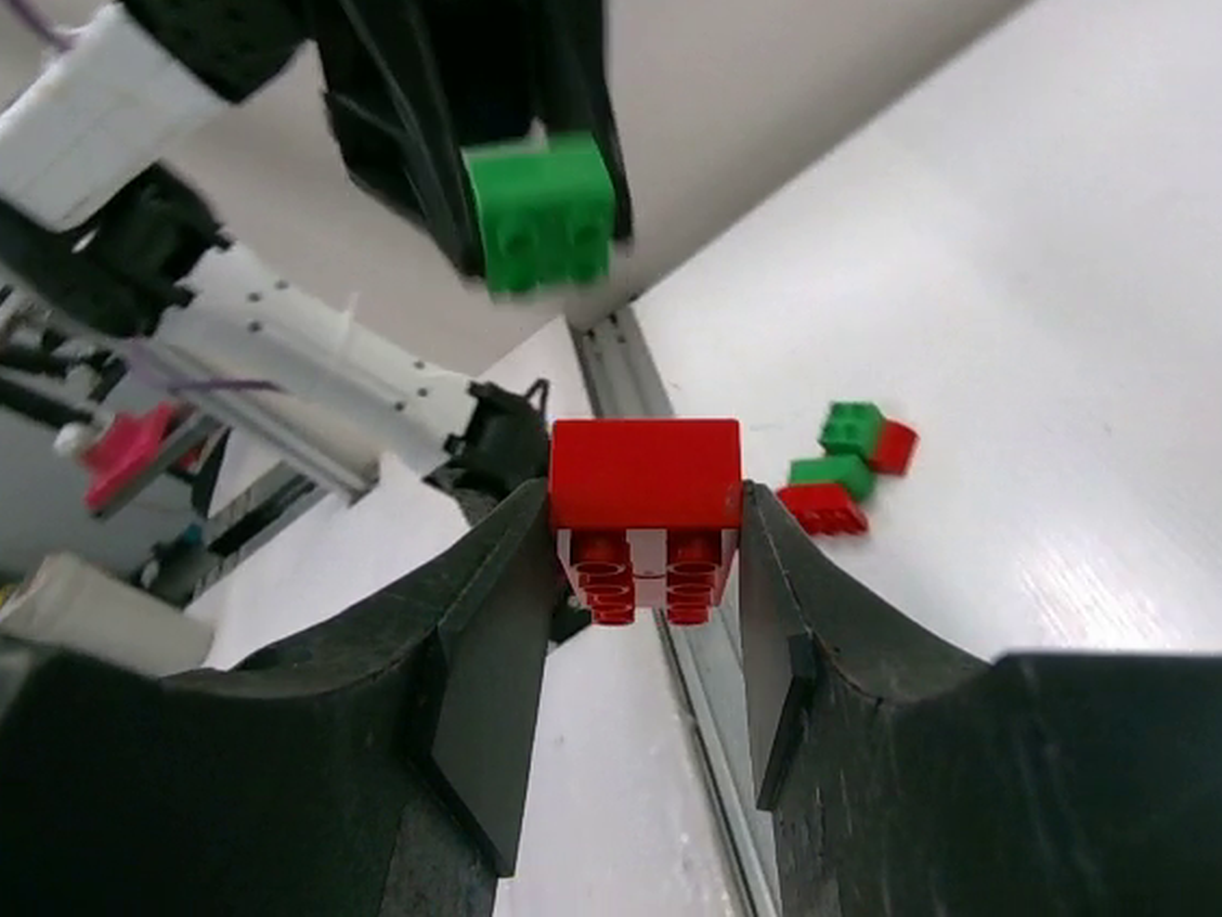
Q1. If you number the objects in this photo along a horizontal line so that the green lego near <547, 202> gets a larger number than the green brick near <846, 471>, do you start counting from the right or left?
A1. right

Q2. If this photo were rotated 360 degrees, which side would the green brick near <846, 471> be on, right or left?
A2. right

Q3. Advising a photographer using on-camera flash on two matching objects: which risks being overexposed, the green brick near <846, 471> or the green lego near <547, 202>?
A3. the green lego

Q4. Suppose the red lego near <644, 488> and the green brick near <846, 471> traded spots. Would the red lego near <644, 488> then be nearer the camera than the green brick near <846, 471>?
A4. no

